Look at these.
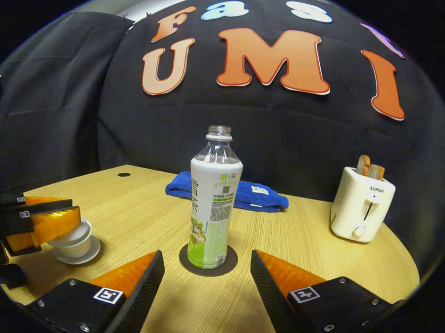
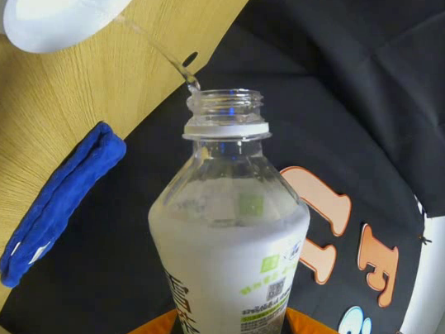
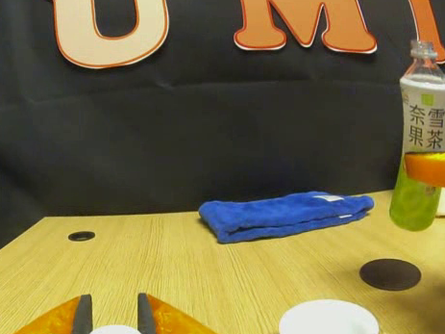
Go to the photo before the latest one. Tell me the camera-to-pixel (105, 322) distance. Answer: Approx. 12.3 inches
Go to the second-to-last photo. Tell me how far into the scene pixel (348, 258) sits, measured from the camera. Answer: Approx. 23.0 inches
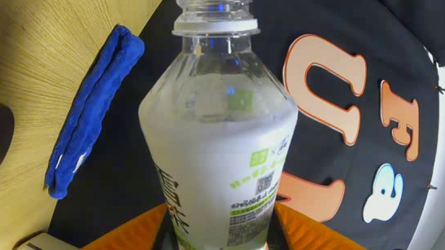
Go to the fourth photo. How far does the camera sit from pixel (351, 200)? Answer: Approx. 22.0 inches
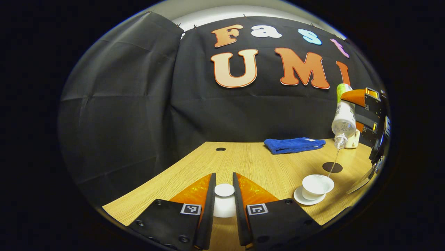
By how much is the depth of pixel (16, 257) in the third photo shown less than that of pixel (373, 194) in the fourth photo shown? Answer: 6.7 inches
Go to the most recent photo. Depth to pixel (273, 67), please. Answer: Approx. 22.4 inches
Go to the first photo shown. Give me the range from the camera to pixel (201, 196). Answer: Approx. 5.2 inches
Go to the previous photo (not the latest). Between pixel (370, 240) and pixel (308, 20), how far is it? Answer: Approx. 28.1 inches
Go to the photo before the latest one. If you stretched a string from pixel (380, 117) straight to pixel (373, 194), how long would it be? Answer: Approx. 9.5 inches
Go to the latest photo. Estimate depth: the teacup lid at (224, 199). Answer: Approx. 3.6 inches
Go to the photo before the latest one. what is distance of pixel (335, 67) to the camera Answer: Approx. 21.6 inches
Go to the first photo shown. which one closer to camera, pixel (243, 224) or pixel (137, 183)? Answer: Pixel (243, 224)
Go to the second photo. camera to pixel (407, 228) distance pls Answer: Approx. 33.3 inches
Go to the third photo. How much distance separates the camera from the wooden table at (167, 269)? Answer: Approx. 18.0 inches
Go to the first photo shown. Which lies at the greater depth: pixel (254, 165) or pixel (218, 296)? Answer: Pixel (254, 165)
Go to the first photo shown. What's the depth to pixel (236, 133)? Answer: Approx. 16.5 inches
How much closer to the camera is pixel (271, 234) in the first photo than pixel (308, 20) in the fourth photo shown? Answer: 11.4 inches
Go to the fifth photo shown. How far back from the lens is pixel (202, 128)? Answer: Approx. 31.6 inches
